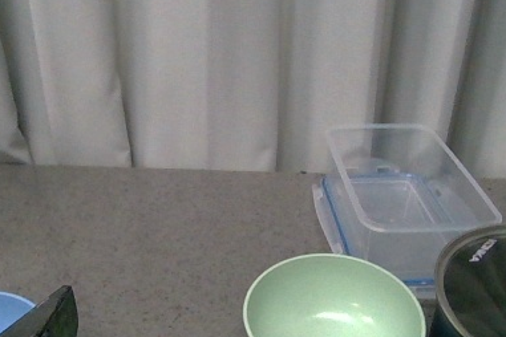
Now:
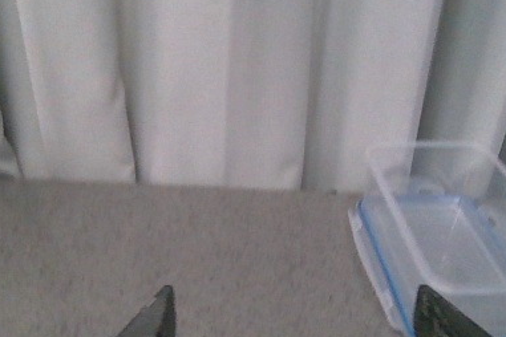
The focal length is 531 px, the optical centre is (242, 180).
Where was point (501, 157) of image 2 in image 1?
[449, 139]
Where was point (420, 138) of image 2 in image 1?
[376, 122]
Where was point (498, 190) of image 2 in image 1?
[446, 167]
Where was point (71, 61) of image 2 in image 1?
[74, 59]
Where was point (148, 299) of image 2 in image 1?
[137, 253]
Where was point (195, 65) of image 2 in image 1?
[179, 61]
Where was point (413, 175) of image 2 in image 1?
[373, 157]
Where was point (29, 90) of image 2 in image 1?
[40, 86]
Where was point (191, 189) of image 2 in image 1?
[179, 171]
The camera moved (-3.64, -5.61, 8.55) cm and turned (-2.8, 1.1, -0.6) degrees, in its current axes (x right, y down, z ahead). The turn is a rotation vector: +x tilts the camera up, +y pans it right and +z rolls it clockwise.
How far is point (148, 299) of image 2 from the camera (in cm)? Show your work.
Same point in image 1: (137, 253)
Lens distortion: small
Without the rotation = (137, 253) rotated by (2.8, -1.1, 0.6) degrees = (126, 226)
Parallax in y = 226 - 299 = -73 px
Pixels from centre = 226 - 180 = 46 px
Depth = (focal length * move down - pixels from centre * move ahead) / parallax = (531 * (-5.61) - 46 * 8.55) / (-73) = (-2978.91 - 393.3) / (-73) = -3372.21 / (-73) = 46.2 cm
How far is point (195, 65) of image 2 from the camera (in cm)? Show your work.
Same point in image 1: (179, 61)
Lens distortion: small
Without the rotation = (179, 61) rotated by (2.8, -1.1, 0.6) degrees = (169, 32)
Parallax in y = 32 - 65 = -33 px
Pixels from centre = 32 - 180 = -148 px
Depth = (focal length * move down - pixels from centre * move ahead) / parallax = (531 * (-5.61) - (-148) * 8.55) / (-33) = (-2978.91 - (-1265.4)) / (-33) = -1713.51 / (-33) = 51.9 cm
